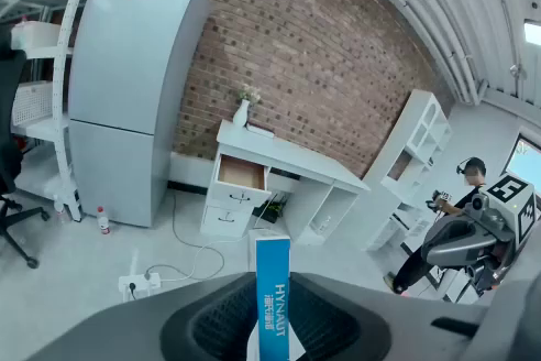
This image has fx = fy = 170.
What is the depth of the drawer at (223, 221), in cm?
134.5
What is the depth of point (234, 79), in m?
1.20
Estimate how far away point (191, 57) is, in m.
0.94
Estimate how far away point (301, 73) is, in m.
1.29
